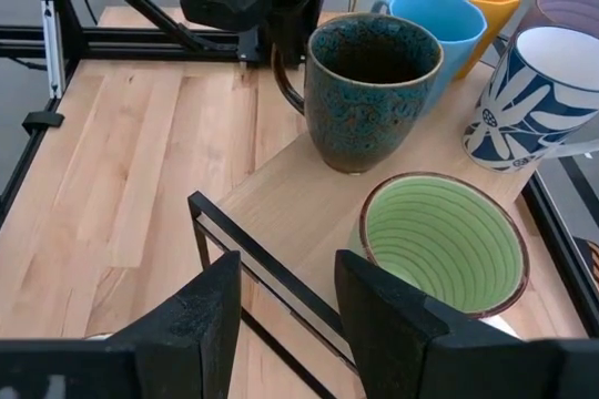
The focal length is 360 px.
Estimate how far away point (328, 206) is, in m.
0.322
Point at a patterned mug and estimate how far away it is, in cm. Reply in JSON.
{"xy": [550, 88], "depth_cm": 26.5}
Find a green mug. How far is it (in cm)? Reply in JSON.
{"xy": [434, 233], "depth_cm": 23.0}
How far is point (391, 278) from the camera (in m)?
0.084
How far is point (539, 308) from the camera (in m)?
0.430
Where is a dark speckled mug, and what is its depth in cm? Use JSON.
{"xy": [375, 54], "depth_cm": 30.9}
